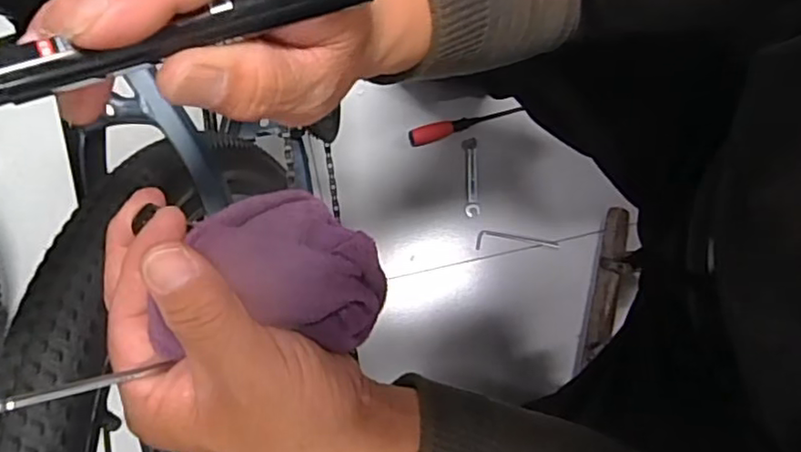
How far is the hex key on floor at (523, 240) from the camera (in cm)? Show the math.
Edge pixels: (475, 244), (558, 242)
True span across the view ≈ 12.6 cm
Apparent span = √((558 − 475)² + (244 − 242)²) = 83 px
Focal length ≈ 620 px
Depth = focal length × true span ÷ apparent span = 620 × 12.6 ÷ 83 = 94.1 cm
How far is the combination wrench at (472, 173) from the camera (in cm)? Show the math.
Edge pixels: (469, 138), (472, 217)
True span across the view ≈ 12.2 cm
Apparent span = √((472 − 469)² + (217 − 138)²) = 79 px
Depth = focal length × true span ÷ apparent span = 620 × 12.2 ÷ 79 = 95.7 cm
